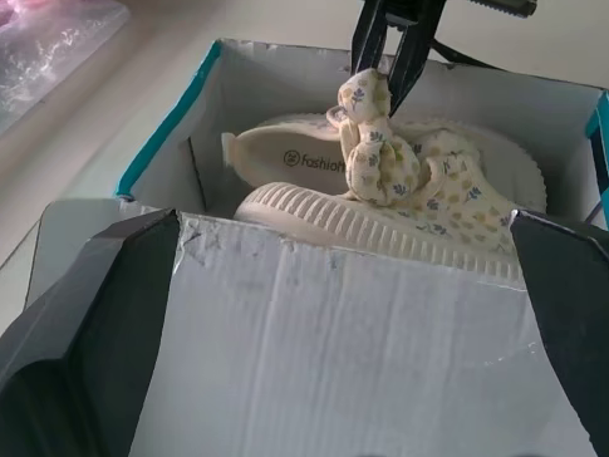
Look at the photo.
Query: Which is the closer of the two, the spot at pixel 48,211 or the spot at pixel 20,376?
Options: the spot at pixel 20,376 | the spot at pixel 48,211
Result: the spot at pixel 20,376
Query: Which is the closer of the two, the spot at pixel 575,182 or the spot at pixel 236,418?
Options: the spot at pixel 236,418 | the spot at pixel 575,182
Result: the spot at pixel 236,418
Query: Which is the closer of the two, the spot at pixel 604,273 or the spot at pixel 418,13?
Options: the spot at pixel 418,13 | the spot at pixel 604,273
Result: the spot at pixel 604,273
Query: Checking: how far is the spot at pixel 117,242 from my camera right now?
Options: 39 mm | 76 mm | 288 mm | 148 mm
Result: 76 mm
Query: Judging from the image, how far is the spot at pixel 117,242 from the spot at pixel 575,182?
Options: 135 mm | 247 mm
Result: 247 mm
